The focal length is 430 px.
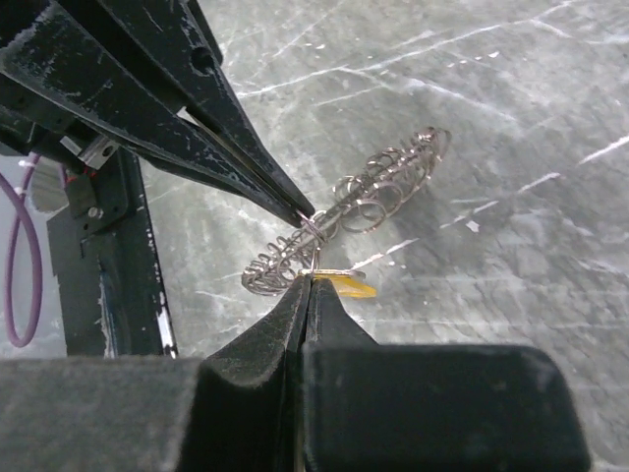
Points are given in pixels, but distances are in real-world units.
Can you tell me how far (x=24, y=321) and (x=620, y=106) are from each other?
0.55m

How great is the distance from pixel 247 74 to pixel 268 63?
0.02 meters

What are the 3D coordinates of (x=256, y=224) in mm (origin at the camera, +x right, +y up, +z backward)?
(-48, 9, -355)

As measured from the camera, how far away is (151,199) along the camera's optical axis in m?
0.41

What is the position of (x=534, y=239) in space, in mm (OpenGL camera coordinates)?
(140, -2, -265)

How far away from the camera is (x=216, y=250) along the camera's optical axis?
0.37 m

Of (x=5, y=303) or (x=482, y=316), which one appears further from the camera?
(x=5, y=303)

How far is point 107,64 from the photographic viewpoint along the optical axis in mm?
122

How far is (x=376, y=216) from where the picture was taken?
30.8 centimetres

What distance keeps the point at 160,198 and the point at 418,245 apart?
9.75 inches

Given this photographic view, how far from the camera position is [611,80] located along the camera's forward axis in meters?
0.27

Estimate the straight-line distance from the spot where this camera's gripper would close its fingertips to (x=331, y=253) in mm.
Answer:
169

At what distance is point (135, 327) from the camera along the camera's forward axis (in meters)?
0.38

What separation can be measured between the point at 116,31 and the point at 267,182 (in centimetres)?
7.2

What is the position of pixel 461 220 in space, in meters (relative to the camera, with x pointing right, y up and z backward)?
(0.100, 0.010, -0.286)

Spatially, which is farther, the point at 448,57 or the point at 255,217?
the point at 255,217

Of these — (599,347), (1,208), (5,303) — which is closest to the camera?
(599,347)

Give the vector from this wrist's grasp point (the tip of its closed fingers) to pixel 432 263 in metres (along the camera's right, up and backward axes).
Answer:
(0.081, 0.000, -0.139)

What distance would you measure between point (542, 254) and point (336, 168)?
0.16m

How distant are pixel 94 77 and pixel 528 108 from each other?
0.27 m

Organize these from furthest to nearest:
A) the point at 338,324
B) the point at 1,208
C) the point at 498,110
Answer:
the point at 1,208
the point at 498,110
the point at 338,324

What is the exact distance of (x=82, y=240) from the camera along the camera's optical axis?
0.43m

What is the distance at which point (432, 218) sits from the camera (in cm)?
29.5

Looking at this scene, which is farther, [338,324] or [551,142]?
[551,142]

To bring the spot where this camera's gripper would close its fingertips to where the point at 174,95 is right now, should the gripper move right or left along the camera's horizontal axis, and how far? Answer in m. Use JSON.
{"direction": "left", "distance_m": 0.047}

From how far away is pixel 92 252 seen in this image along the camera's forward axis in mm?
422

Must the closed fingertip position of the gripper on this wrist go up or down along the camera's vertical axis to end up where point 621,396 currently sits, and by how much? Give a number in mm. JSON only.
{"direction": "down", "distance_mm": 71}
